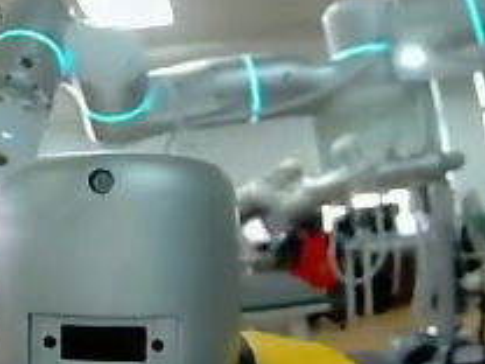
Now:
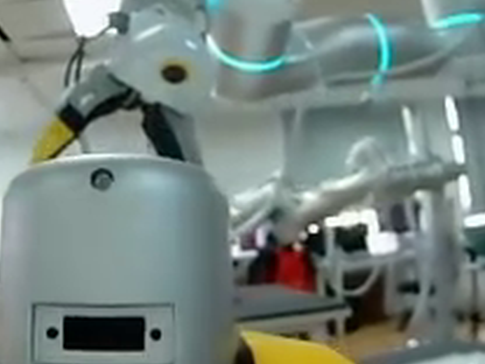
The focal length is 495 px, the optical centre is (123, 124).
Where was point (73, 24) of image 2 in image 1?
[91, 20]
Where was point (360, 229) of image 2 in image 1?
[388, 210]
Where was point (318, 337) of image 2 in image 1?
[297, 329]
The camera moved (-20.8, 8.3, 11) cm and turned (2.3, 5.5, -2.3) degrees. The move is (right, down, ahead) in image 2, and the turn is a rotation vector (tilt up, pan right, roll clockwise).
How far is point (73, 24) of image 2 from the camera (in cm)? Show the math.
Same point in image 1: (91, 20)
Lens distortion: small
With the camera's turn undone = (91, 20) rotated by (-2.3, -5.5, 2.3) degrees = (47, 37)
Shift in x = 47 - 73 = -26 px
Pixels from centre = 47 - 123 = -76 px
Depth = (focal length · move right - pixels from centre · move ahead) / shift = (495 · (-20.8) - (-76) · 11) / (-26) = (-10296 - (-836)) / (-26) = -9460 / (-26) = 363.8 cm
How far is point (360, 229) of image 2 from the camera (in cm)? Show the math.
Same point in image 1: (388, 210)
Lens distortion: too large to triangulate
Estimated depth ≈ 472.3 cm
